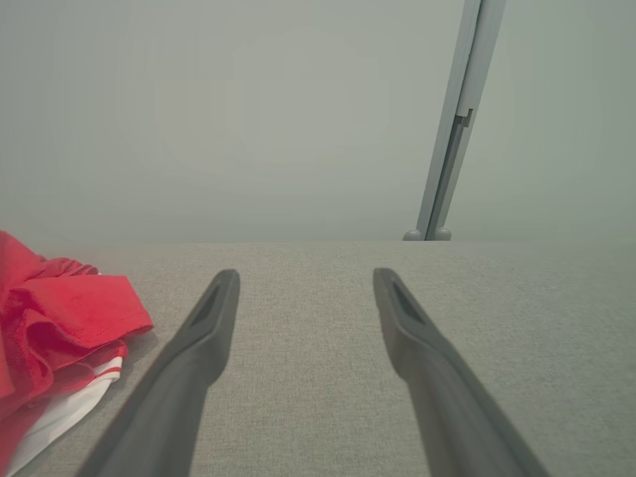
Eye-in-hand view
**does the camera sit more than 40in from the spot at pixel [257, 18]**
no

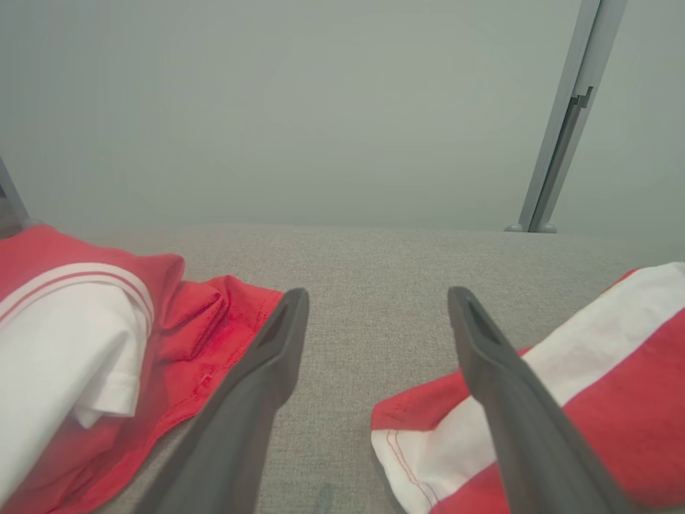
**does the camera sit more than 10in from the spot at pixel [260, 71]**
yes

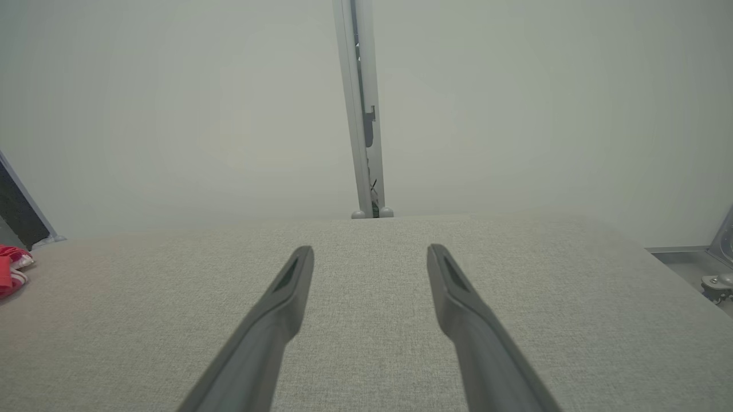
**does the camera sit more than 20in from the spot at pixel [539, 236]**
no

